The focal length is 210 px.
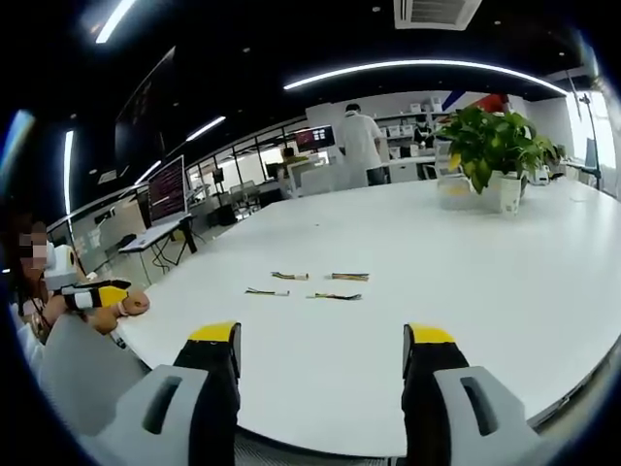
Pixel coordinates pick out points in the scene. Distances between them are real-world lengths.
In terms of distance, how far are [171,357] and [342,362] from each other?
0.890 feet

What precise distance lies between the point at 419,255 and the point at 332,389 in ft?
0.966

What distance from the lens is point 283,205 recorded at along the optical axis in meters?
1.188

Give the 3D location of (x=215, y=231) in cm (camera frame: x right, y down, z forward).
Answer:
(-234.4, -10.6, 430.6)

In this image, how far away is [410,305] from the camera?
0.836 feet

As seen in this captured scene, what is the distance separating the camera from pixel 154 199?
740mm

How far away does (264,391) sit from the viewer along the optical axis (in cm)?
17.5

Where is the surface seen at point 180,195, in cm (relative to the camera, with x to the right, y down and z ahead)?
(-54.0, -16.0, 66.7)

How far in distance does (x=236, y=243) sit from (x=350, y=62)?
4.287m

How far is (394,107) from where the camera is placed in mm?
4628

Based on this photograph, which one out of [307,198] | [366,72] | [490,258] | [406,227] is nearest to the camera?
[490,258]

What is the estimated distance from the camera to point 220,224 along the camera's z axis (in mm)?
4768

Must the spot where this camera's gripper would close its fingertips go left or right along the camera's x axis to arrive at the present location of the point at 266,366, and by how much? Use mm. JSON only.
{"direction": "left", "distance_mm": 75}

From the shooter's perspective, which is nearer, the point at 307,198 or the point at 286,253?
the point at 286,253

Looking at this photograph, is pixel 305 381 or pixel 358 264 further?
pixel 358 264

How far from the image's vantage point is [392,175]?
2.748 m

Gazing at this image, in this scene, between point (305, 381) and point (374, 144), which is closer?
point (305, 381)

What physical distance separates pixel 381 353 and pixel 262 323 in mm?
182

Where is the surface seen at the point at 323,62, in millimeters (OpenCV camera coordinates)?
(108, -3403, 2957)

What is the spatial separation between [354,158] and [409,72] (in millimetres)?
3675

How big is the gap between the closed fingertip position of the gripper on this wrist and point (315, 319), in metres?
0.164

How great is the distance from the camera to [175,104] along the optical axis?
7.475 feet

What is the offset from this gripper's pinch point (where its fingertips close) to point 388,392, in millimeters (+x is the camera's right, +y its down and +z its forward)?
(58, 98, 21)

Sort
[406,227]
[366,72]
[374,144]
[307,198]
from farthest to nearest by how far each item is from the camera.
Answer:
[366,72], [374,144], [307,198], [406,227]

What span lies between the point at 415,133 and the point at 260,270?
4548 millimetres

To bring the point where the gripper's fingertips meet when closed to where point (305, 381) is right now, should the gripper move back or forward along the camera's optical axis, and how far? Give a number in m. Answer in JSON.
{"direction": "forward", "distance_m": 0.057}

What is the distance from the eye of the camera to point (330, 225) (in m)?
0.646
